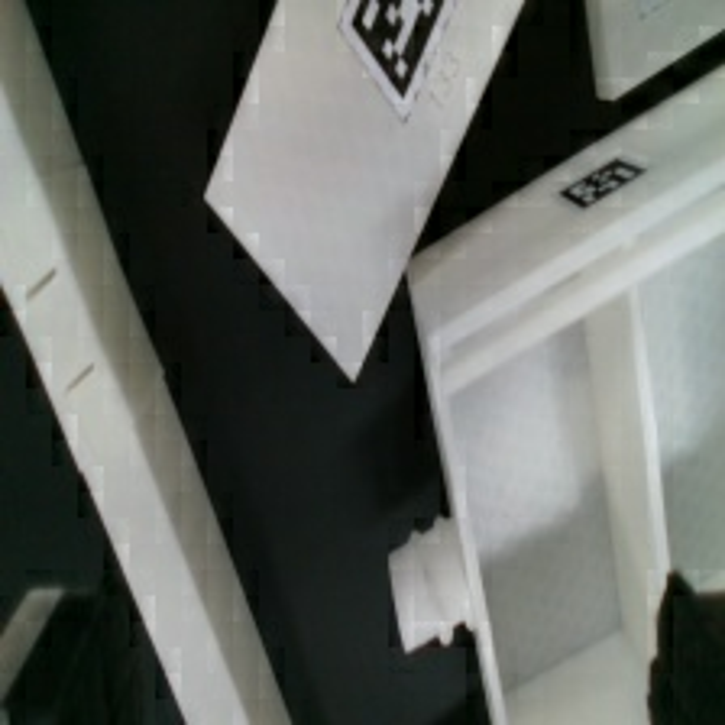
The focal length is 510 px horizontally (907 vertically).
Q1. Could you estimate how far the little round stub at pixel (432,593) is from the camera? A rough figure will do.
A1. 0.18 metres

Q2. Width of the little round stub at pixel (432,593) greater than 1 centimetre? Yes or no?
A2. Yes

